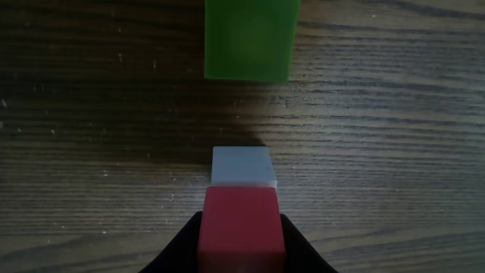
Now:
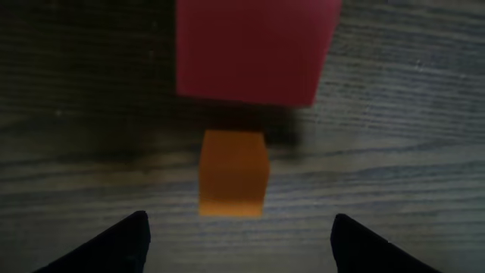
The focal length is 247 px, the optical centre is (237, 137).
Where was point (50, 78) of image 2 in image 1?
[100, 213]
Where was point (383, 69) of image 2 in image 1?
[340, 190]
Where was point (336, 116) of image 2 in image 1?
[309, 220]
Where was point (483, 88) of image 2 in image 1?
[414, 195]
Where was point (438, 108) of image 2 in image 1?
[385, 209]
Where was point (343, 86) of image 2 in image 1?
[312, 202]
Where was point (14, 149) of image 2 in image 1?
[69, 256]
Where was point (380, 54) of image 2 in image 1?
[336, 182]
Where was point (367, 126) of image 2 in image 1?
[334, 223]
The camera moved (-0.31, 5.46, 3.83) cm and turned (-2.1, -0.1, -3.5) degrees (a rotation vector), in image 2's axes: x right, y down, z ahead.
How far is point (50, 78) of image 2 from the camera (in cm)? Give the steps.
In image 1: (100, 213)
Lens distortion: small
Without the rotation = (100, 213) rotated by (2.1, 0.1, 3.5) degrees = (98, 195)
Parallax in y = 195 − 78 = 117 px
Pixels from centre = 195 − 137 = 58 px
Depth = (focal length × move down − pixels from centre × move ahead) / parallax = (247 × 5.46 − 58 × 3.83) / 117 = (1348.62 − 222.14) / 117 = 1126.48 / 117 = 9.6 cm
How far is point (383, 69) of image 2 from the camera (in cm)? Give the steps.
In image 1: (340, 190)
Lens distortion: small
Without the rotation = (340, 190) rotated by (2.1, 0.1, 3.5) degrees = (337, 187)
Parallax in y = 187 − 69 = 118 px
Pixels from centre = 187 − 137 = 50 px
Depth = (focal length × move down − pixels from centre × move ahead) / parallax = (247 × 5.46 − 50 × 3.83) / 118 = (1348.62 − 191.5) / 118 = 1157.12 / 118 = 9.8 cm
